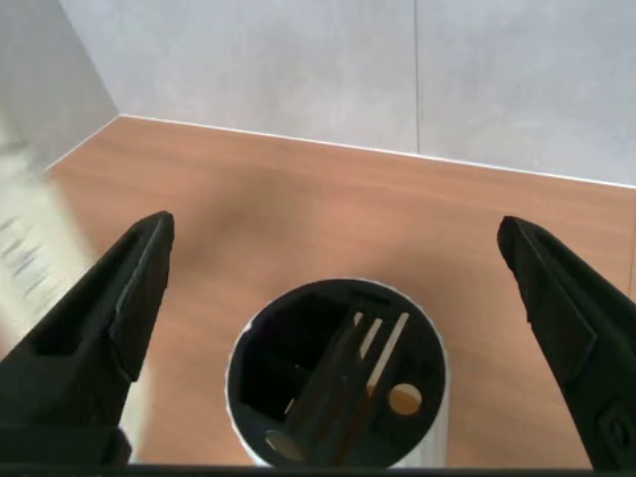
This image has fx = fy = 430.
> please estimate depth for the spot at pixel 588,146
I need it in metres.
0.593m.
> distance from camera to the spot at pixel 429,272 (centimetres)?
59.8cm.
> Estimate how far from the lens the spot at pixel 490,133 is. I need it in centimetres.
64.6cm.
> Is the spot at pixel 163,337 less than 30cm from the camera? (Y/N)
N.
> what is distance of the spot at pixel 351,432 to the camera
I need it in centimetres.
26.4cm.
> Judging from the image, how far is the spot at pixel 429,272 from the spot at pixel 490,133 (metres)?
0.233m.
